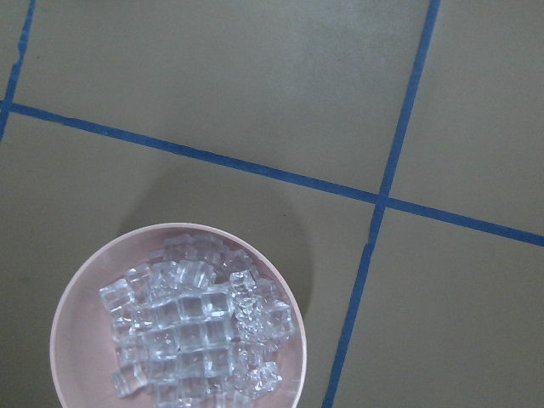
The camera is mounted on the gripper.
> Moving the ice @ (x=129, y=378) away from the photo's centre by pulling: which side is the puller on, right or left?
Left.
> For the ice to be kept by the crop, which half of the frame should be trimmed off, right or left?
Right.
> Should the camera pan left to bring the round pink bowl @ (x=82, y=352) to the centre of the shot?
Yes.
